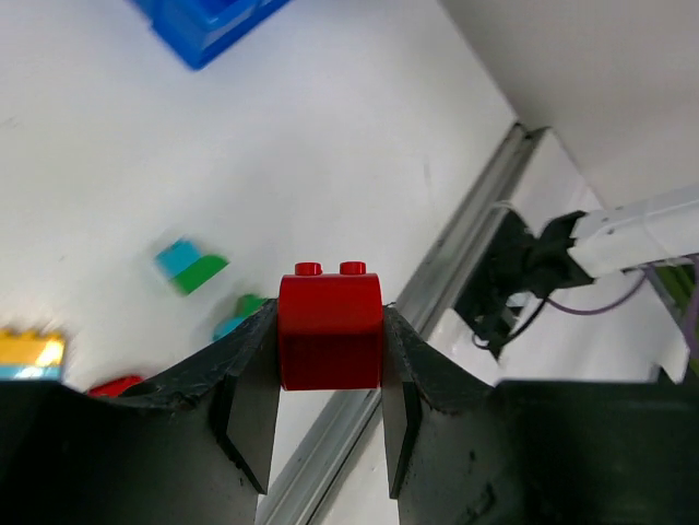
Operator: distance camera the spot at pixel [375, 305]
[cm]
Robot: Roughly 13.3 cm.
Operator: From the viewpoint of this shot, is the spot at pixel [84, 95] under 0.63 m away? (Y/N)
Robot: Y.
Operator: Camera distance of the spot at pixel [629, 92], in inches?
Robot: Looks like 24.3 in.
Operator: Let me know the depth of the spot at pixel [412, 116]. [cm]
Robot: It's 57.4 cm away.
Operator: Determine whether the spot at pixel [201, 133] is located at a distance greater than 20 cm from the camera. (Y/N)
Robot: Y.
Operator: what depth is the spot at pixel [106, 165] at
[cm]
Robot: The spot at pixel [106, 165] sits about 37.5 cm away.
